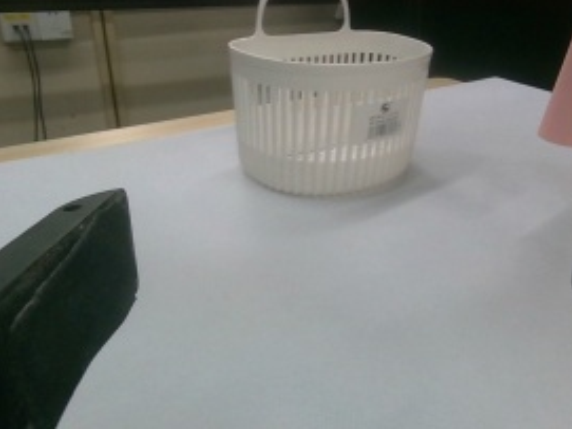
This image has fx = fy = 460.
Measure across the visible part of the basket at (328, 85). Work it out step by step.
Physical span ~ 14.2 cm
Opposite edges: (231, 64), (421, 103)
Apparent span = sqrt((421 - 231)**2 + (103 - 64)**2) = 194 px
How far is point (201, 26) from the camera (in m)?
1.51
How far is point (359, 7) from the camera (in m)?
1.48
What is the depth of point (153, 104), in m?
1.53
